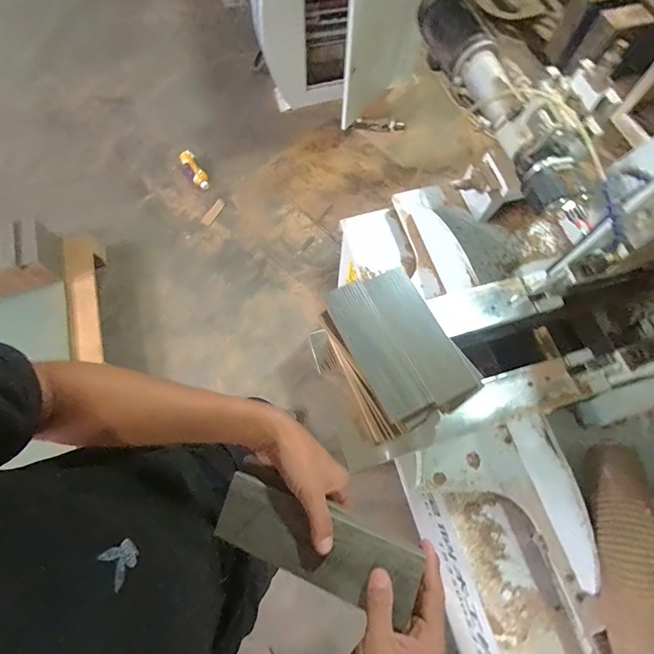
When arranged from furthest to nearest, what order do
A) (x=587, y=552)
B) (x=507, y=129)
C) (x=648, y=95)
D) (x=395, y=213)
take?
(x=648, y=95) → (x=395, y=213) → (x=507, y=129) → (x=587, y=552)

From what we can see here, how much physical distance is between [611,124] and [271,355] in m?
1.862

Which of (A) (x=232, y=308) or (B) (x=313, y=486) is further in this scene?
(A) (x=232, y=308)

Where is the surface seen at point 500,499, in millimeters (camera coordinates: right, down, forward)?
(383, 380, 824)

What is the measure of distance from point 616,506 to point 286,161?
177.8 cm

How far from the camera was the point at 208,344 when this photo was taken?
5.220 feet

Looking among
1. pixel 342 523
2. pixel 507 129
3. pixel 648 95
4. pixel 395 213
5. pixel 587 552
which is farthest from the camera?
pixel 648 95

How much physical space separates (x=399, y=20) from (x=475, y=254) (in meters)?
1.263

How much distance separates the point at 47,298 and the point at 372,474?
146.7 cm

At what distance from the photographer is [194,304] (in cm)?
167.4

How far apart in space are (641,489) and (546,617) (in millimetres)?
324

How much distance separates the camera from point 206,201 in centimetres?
174.7

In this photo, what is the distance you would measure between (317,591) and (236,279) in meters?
1.218

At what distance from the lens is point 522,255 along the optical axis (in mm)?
966

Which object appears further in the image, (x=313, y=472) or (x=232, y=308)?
(x=232, y=308)

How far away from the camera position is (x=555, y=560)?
0.736 meters

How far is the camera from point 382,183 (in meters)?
1.733

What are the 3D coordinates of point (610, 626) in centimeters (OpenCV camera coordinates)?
(50.3, 53.2, 66.5)

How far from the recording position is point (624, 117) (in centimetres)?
168.4

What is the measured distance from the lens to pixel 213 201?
1777mm

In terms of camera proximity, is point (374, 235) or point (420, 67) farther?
point (420, 67)

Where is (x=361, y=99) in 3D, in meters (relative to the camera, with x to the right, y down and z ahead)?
(0.175, -1.145, 1.889)

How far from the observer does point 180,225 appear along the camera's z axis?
1.767 metres
